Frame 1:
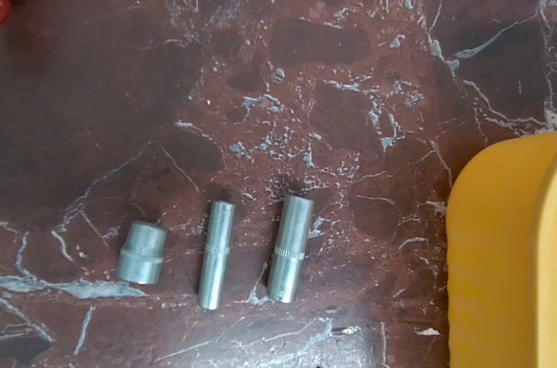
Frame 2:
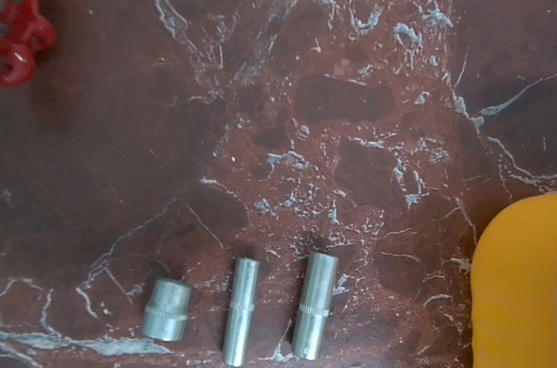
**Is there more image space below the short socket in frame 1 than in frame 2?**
yes

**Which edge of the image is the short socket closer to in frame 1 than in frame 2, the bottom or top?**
top

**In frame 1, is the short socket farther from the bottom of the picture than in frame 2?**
yes

